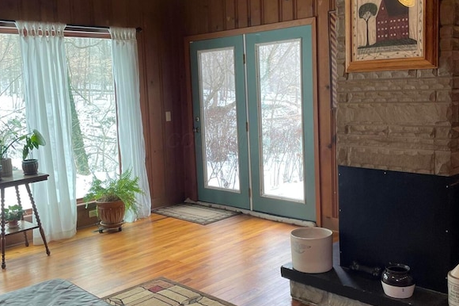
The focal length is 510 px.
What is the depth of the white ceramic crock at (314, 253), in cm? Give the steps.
Opposite edges: (311, 226), (311, 274)
Actual span ≈ 30.6 cm
Span in pixels = 274 - 226 = 48 px
Depth = focal length · actual span / span in pixels = 510 · 30.6 / 48 = 325.1 cm
